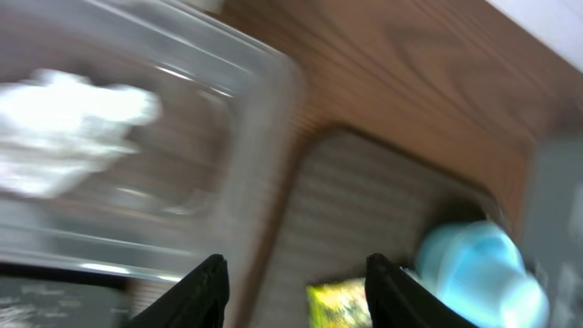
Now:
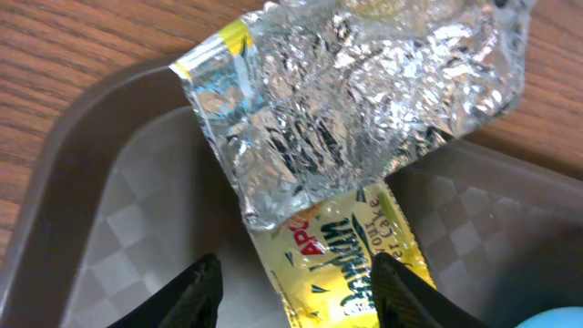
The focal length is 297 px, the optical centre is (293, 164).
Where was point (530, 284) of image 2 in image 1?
[441, 221]
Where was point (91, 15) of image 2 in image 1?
[298, 110]
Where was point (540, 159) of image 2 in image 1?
[447, 171]
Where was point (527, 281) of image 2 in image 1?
[440, 220]
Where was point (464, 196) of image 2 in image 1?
[420, 185]
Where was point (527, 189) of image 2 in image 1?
[442, 183]
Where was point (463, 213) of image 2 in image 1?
[419, 192]
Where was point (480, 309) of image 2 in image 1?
[423, 230]
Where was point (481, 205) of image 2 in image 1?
[426, 189]
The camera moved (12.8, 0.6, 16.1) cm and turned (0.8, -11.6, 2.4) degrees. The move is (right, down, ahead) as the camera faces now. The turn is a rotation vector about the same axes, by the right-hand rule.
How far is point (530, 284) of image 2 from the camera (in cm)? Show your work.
Same point in image 1: (441, 221)
Lens distortion: small
Without the rotation = (441, 221) rotated by (-0.8, 11.6, -2.4) degrees = (529, 225)
Shift in y = 225 - 284 = -59 px
Pixels from centre = 225 - 164 = 61 px
Depth = (focal length * move down - pixels from centre * move ahead) / shift = (297 * 0.6 - 61 * 16.1) / (-59) = (178.2 - 982.1) / (-59) = -803.9 / (-59) = 13.6 cm
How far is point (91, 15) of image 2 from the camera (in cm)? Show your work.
Same point in image 1: (298, 110)
Lens distortion: small
Without the rotation = (298, 110) rotated by (-0.8, 11.6, -2.4) degrees = (357, 112)
Shift in x = 357 - 91 = 266 px
Pixels from centre = 357 - 293 = 64 px
Depth = (focal length * move right - pixels from centre * move ahead) / shift = (297 * 12.8 - 64 * 16.1) / 266 = (3801.6 - 1030.4) / 266 = 2771.2 / 266 = 10.4 cm
